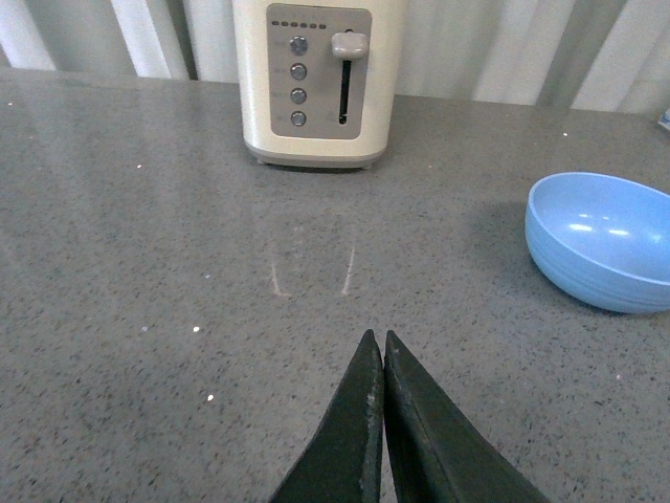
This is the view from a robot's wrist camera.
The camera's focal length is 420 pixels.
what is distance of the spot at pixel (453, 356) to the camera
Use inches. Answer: About 11.2 inches.
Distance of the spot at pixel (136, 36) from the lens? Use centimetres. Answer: About 59.7 centimetres.
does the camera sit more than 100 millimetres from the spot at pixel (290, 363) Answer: Yes.
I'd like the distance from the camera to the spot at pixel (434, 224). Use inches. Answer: About 16.2 inches.
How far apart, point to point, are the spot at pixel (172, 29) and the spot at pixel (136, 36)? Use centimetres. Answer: About 5.1 centimetres.
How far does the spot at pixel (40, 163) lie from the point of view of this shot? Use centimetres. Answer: About 44.2 centimetres.
